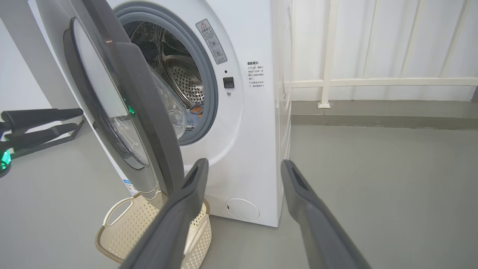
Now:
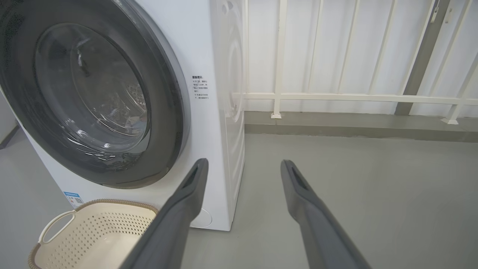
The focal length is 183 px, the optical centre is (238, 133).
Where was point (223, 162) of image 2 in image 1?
[276, 156]
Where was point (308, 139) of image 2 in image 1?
[362, 131]
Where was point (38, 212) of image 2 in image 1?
[101, 196]
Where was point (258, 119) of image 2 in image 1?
[303, 109]
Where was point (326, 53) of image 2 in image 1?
[386, 31]
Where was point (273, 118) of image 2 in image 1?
[320, 107]
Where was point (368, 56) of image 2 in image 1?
[439, 32]
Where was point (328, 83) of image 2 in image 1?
[388, 65]
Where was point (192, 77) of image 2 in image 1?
[248, 63]
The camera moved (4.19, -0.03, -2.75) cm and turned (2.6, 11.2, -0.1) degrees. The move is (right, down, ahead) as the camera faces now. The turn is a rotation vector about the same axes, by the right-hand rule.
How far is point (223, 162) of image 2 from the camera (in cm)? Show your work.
In image 1: (276, 156)
Lens distortion: small
Without the rotation = (276, 156) rotated by (-2.6, -11.2, 0.1) degrees = (240, 164)
Disparity in x = 240 - 223 = 17 px
Pixels from centre = 240 - 238 = 2 px
Depth = (focal length * move right - pixels from centre * move ahead) / disparity = (183 * 4.19 - 2 * (-2.75)) / 17 = (766.77 - (-5.5)) / 17 = 772.27 / 17 = 45.4 cm
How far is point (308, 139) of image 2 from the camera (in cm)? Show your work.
In image 1: (362, 131)
Lens distortion: small
Without the rotation = (362, 131) rotated by (-2.6, -11.2, 0.1) degrees = (315, 139)
Disparity in x = 315 - 308 = 7 px, too small to triangulate
Depth ≈ 113.9 cm
